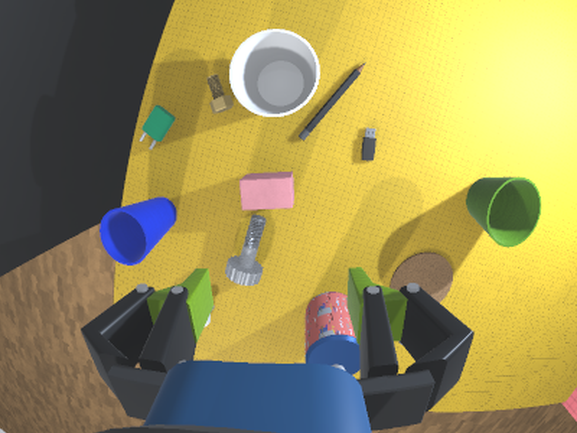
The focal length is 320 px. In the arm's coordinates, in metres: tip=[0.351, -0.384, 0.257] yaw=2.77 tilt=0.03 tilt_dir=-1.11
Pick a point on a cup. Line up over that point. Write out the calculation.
Cup: at (274, 72)
Going straight down, the gripper lands at: (297, 181)
Error right in the picture ≈ -0.027 m
Error up in the picture ≈ 0.138 m
Picture right, in the arm's axes = (cos(yaw), sin(yaw)) = (cos(2.77), sin(2.77)) = (-0.932, 0.363)
Picture up, in the arm's axes = (-sin(yaw), cos(yaw)) = (-0.363, -0.932)
Move = error right × picture right + error up × picture up = -0.027 × (-0.932, 0.363) + 0.138 × (-0.363, -0.932) = (-0.025, -0.138) m
Target = tip + move = (0.351, -0.384) + (-0.025, -0.138) = (0.326, -0.522) m
Distance to move = √((-0.025)² + (-0.138)²) = 0.140 m
Lined up before moving (within 0.02 m)? 0.140 ≥ 0.02, so no
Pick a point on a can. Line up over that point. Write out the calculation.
Can: at (331, 332)
Going straight down, the gripper lands at: (297, 181)
Error right in the picture ≈ 0.038 m
Error up in the picture ≈ -0.157 m
Picture right, in the arm's axes = (cos(yaw), sin(yaw)) = (cos(2.77), sin(2.77)) = (-0.932, 0.363)
Picture up, in the arm's axes = (-sin(yaw), cos(yaw)) = (-0.363, -0.932)
Move = error right × picture right + error up × picture up = 0.038 × (-0.932, 0.363) + (-0.157) × (-0.363, -0.932) = (0.022, 0.160) m
Target = tip + move = (0.351, -0.384) + (0.022, 0.160) = (0.373, -0.224) m
Distance to move = √(0.022² + 0.160²) = 0.162 m
Lined up before moving (within 0.02 m)? 0.162 ≥ 0.02, so no
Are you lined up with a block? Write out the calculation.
Block: at (267, 191)
Going straight down, the gripper lands at: (297, 181)
Error right in the picture ≈ -0.032 m
Error up in the picture ≈ -0.002 m
Picture right, in the arm's axes = (cos(yaw), sin(yaw)) = (cos(2.77), sin(2.77)) = (-0.932, 0.363)
Picture up, in the arm's axes = (-sin(yaw), cos(yaw)) = (-0.363, -0.932)
Move = error right × picture right + error up × picture up = -0.032 × (-0.932, 0.363) + (-0.002) × (-0.363, -0.932) = (0.031, -0.010) m
Target = tip + move = (0.351, -0.384) + (0.031, -0.010) = (0.382, -0.394) m
Distance to move = √(0.031² + (-0.010)²) = 0.033 m
Lined up (within 0.02 m)? 0.033 ≥ 0.02, so no
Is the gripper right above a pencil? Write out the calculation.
Pencil: at (331, 101)
Going straight down, the gripper lands at: (297, 181)
Error right in the picture ≈ 0.042 m
Error up in the picture ≈ 0.100 m
Picture right, in the arm's axes = (cos(yaw), sin(yaw)) = (cos(2.77), sin(2.77)) = (-0.932, 0.363)
Picture up, in the arm's axes = (-sin(yaw), cos(yaw)) = (-0.363, -0.932)
Move = error right × picture right + error up × picture up = 0.042 × (-0.932, 0.363) + 0.100 × (-0.363, -0.932) = (-0.075, -0.078) m
Target = tip + move = (0.351, -0.384) + (-0.075, -0.078) = (0.276, -0.462) m
Distance to move = √((-0.075)² + (-0.078)²) = 0.108 m
Lined up (within 0.02 m)? 0.108 ≥ 0.02, so no
